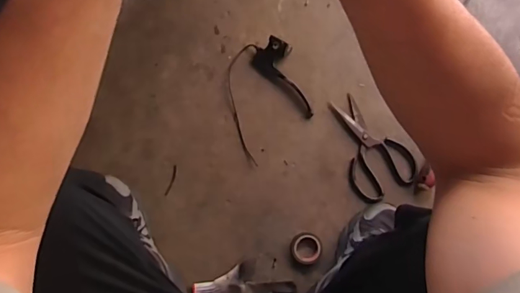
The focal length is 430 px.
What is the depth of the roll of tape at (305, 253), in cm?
83.1
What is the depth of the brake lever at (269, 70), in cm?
85.5
